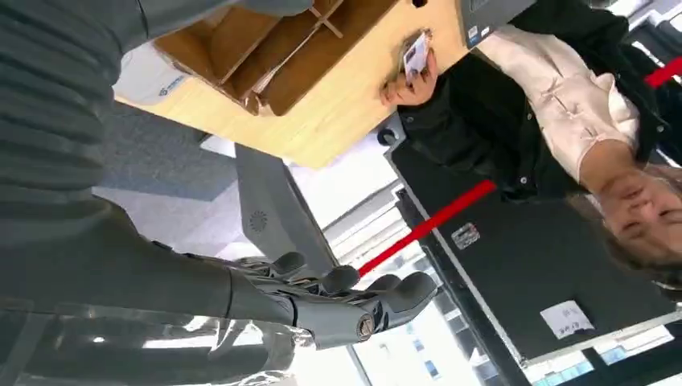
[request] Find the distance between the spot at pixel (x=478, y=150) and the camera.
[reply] About 0.808 m.
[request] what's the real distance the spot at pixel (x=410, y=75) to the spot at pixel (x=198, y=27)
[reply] About 0.367 m.
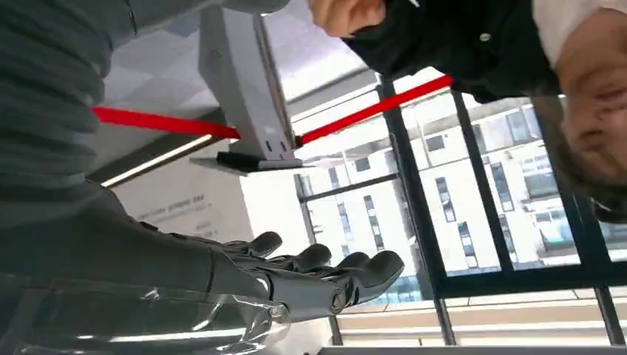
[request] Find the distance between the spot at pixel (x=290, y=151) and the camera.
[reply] About 1.419 m.
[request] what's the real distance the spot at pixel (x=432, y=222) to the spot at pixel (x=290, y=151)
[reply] About 2.347 m.
